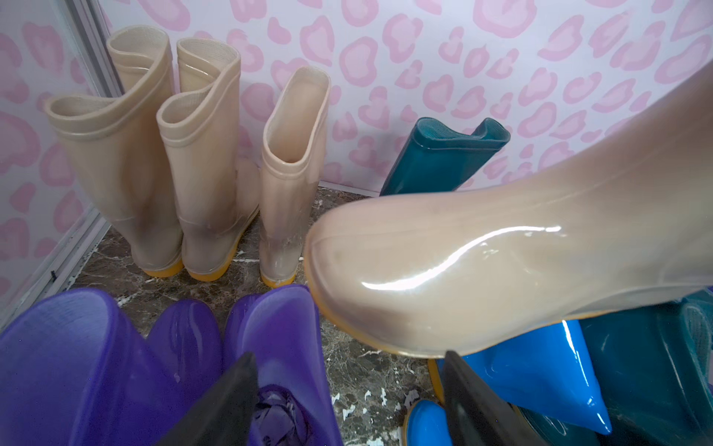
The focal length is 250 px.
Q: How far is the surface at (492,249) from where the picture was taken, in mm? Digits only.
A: 113
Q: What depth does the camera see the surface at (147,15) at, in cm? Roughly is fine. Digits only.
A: 37
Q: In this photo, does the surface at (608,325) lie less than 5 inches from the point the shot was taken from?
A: no
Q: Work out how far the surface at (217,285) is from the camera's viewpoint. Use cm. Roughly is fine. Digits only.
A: 39
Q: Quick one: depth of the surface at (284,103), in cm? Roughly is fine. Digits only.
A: 24
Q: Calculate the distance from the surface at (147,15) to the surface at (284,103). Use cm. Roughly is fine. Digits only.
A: 33
